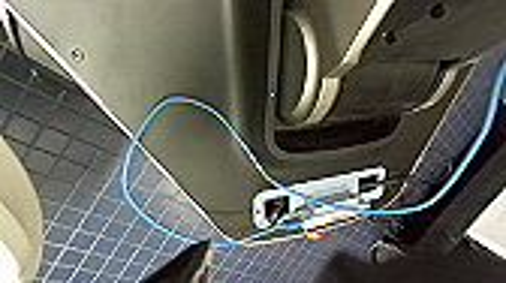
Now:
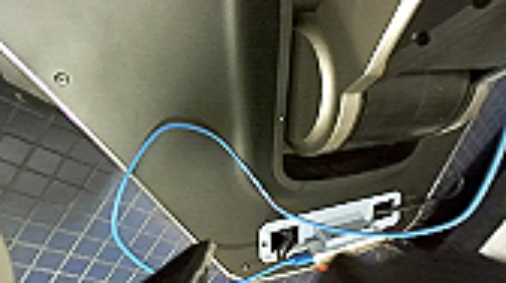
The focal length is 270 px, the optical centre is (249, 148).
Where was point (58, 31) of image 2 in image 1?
[74, 12]
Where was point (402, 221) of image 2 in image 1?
[386, 193]
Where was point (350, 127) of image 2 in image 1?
[333, 100]
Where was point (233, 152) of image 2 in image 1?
[230, 125]
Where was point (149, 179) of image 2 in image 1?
[154, 147]
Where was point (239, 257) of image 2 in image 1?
[235, 222]
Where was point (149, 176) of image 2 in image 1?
[154, 144]
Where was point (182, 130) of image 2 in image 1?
[183, 104]
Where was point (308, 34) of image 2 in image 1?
[296, 17]
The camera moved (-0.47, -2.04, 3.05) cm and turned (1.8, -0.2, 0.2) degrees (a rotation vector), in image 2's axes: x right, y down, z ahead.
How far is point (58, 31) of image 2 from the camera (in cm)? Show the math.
Same point in image 1: (74, 12)
Lens distortion: small
Corrected for the turn = (74, 12) rotated by (-1.8, 0.2, -0.2) degrees = (78, 23)
Shift in x = 78 - 58 = 20 px
Pixels from centre = 78 - 249 = -171 px
Depth = (focal length * move right - pixels from centre * move ahead) / shift = (270 * (-0.47) - (-171) * 3.05) / 20 = (-126.9 - (-521.55)) / 20 = 394.65 / 20 = 19.7 cm
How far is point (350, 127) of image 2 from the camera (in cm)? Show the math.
Same point in image 1: (333, 100)
Lens distortion: small
Corrected for the turn = (333, 100) rotated by (-1.8, 0.2, -0.2) degrees = (333, 108)
Shift in y = 108 - 127 = -19 px
Pixels from centre = 108 - 148 = -40 px
Depth = (focal length * move down - pixels from centre * move ahead) / shift = (270 * (-2.04) - (-40) * 3.05) / (-19) = (-550.8 - (-122)) / (-19) = -428.8 / (-19) = 22.6 cm
